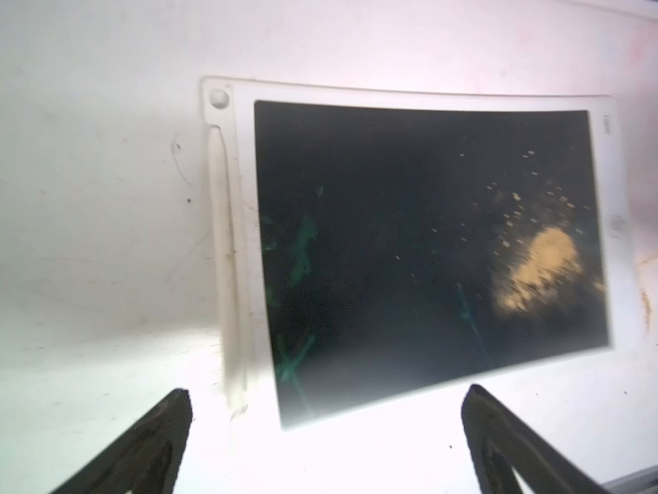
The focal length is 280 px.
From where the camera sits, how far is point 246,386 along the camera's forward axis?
0.479 feet

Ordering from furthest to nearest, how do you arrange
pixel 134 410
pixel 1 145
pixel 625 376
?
1. pixel 625 376
2. pixel 134 410
3. pixel 1 145

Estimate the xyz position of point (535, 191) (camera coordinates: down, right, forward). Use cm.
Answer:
(-3.3, 13.1, 17.6)

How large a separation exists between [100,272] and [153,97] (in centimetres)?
7.6

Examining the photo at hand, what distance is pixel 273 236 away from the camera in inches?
5.48

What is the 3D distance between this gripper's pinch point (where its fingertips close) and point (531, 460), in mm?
57

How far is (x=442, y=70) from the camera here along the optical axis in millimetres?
150

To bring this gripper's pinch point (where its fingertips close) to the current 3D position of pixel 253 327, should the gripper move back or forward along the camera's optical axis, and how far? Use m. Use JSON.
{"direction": "forward", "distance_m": 0.047}

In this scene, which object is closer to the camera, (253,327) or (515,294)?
(253,327)

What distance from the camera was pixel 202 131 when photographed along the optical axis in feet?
0.41

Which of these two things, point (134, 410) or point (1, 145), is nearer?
point (1, 145)

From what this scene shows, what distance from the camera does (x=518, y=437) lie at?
0.07 metres

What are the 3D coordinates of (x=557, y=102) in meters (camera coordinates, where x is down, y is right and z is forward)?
(-0.084, 0.142, 0.172)

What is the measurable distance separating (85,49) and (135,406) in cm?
15.0

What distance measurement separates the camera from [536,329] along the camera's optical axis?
0.19 metres

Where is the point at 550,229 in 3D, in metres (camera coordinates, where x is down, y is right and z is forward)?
(-0.011, 0.146, 0.183)

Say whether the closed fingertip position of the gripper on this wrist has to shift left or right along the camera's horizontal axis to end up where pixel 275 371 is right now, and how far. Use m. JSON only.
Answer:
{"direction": "left", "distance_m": 0.028}

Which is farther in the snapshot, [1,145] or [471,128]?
[471,128]

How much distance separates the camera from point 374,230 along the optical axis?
0.15 metres

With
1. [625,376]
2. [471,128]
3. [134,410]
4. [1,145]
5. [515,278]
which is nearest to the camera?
[1,145]

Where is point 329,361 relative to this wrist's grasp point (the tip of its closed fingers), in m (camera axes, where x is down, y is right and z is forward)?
(0.010, 0.000, 0.060)

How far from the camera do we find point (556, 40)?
16.6 cm

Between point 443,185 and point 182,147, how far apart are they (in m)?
0.14

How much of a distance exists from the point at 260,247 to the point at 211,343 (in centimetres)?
5.1

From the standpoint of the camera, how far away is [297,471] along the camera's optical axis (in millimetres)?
160

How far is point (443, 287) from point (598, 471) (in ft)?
0.72

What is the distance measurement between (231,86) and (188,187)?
48 millimetres
